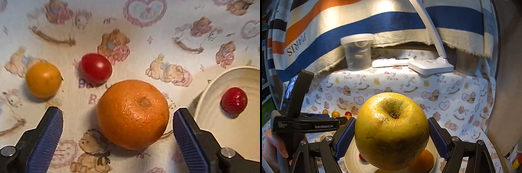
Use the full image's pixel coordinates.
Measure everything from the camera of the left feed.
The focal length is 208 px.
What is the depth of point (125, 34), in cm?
18.4
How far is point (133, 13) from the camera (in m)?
0.17
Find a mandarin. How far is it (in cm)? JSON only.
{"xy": [133, 114], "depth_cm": 12.6}
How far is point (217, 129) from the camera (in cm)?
16.0
